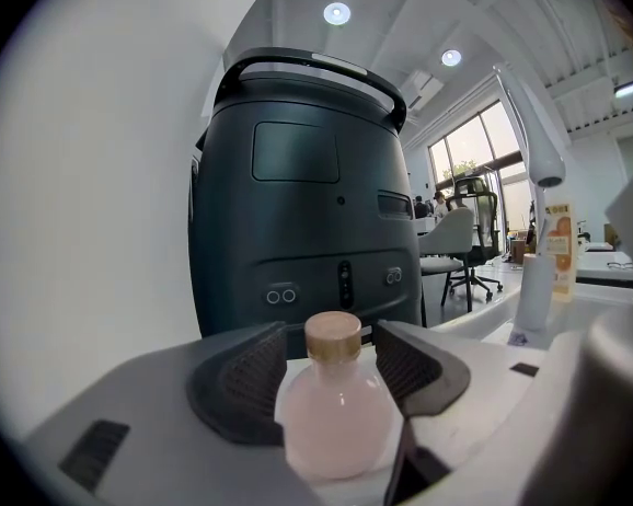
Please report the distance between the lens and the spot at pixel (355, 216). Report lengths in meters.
Approximately 0.298m.
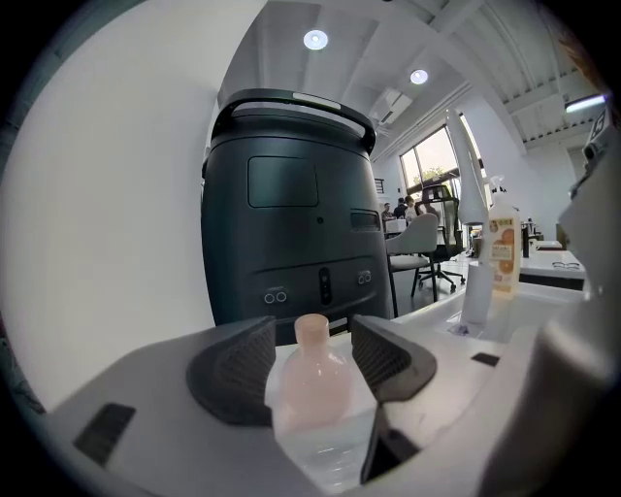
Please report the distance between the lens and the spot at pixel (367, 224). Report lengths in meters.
Approximately 0.394m.
